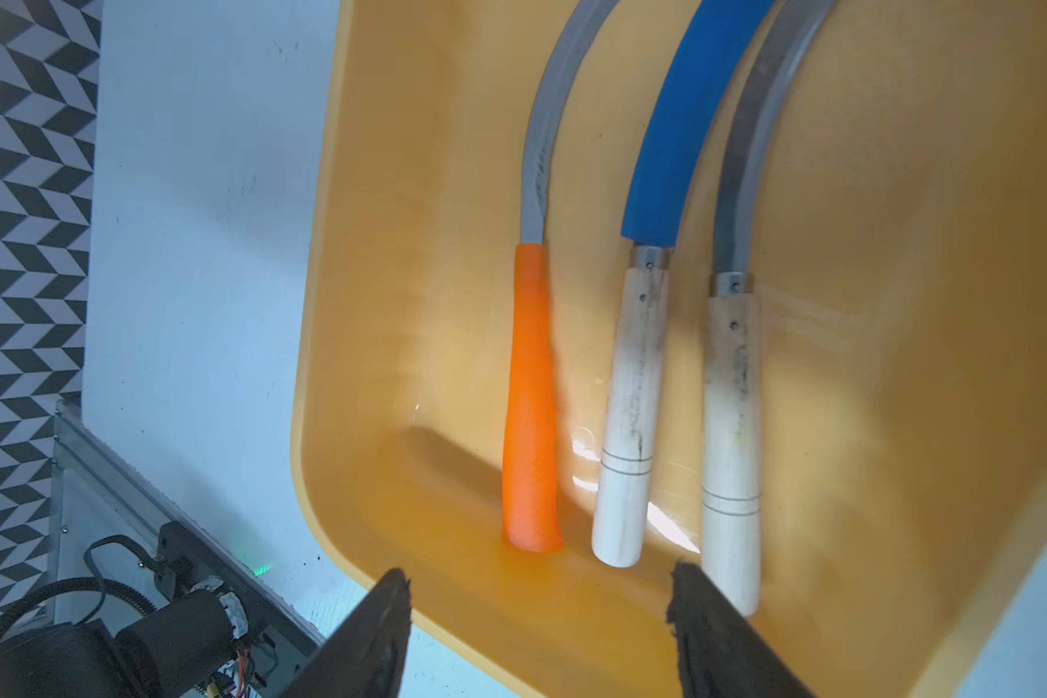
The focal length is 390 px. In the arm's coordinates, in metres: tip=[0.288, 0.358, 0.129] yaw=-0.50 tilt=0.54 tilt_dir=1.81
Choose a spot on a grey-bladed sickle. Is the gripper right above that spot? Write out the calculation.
Grey-bladed sickle: pixel (583, 25)
Going straight down, the gripper lands at: (587, 458)
Offset right in the image ≈ -0.004 m
Offset up in the image ≈ 0.177 m
Image right, in the arm's axes = (cos(yaw), sin(yaw)) = (cos(-0.50), sin(-0.50)) = (0.878, -0.479)
Image up, in the arm's axes = (-sin(yaw), cos(yaw)) = (0.479, 0.878)
Move = offset right × image right + offset up × image up = -0.004 × (0.878, -0.479) + 0.177 × (0.479, 0.878) = (0.081, 0.157) m
Goal = tip + move = (0.288, 0.358) + (0.081, 0.157) = (0.369, 0.515) m
Distance to move = √(0.081² + 0.157²) = 0.177 m
Lined up (within 0.02 m)? 0.177 ≥ 0.02, so no
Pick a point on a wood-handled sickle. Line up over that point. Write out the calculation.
Wood-handled sickle: pixel (730, 405)
Going straight down, the gripper lands at: (587, 458)
Offset right in the image ≈ 0.056 m
Offset up in the image ≈ 0.029 m
Image right, in the arm's axes = (cos(yaw), sin(yaw)) = (cos(-0.50), sin(-0.50)) = (0.878, -0.479)
Image up, in the arm's axes = (-sin(yaw), cos(yaw)) = (0.479, 0.878)
Move = offset right × image right + offset up × image up = 0.056 × (0.878, -0.479) + 0.029 × (0.479, 0.878) = (0.063, -0.001) m
Goal = tip + move = (0.288, 0.358) + (0.063, -0.001) = (0.351, 0.357) m
Distance to move = √(0.063² + (-0.001)²) = 0.063 m
Lined up before the move (within 0.02 m)? 0.063 ≥ 0.02, so no
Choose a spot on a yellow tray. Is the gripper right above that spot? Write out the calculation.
Yellow tray: pixel (901, 243)
Going straight down, the gripper lands at: (587, 458)
Offset right in the image ≈ 0.106 m
Offset up in the image ≈ 0.085 m
Image right, in the arm's axes = (cos(yaw), sin(yaw)) = (cos(-0.50), sin(-0.50)) = (0.878, -0.479)
Image up, in the arm's axes = (-sin(yaw), cos(yaw)) = (0.479, 0.878)
Move = offset right × image right + offset up × image up = 0.106 × (0.878, -0.479) + 0.085 × (0.479, 0.878) = (0.134, 0.024) m
Goal = tip + move = (0.288, 0.358) + (0.134, 0.024) = (0.422, 0.382) m
Distance to move = √(0.134² + 0.024²) = 0.136 m
Lined up (within 0.02 m)? 0.136 ≥ 0.02, so no
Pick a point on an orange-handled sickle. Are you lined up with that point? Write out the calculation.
Orange-handled sickle: pixel (533, 531)
Going straight down, the gripper lands at: (587, 458)
Offset right in the image ≈ -0.025 m
Offset up in the image ≈ -0.036 m
Image right, in the arm's axes = (cos(yaw), sin(yaw)) = (cos(-0.50), sin(-0.50)) = (0.878, -0.479)
Image up, in the arm's axes = (-sin(yaw), cos(yaw)) = (0.479, 0.878)
Move = offset right × image right + offset up × image up = -0.025 × (0.878, -0.479) + (-0.036) × (0.479, 0.878) = (-0.039, -0.020) m
Goal = tip + move = (0.288, 0.358) + (-0.039, -0.020) = (0.249, 0.338) m
Distance to move = √((-0.039)² + (-0.020)²) = 0.044 m
Lined up (within 0.02 m)? 0.044 ≥ 0.02, so no
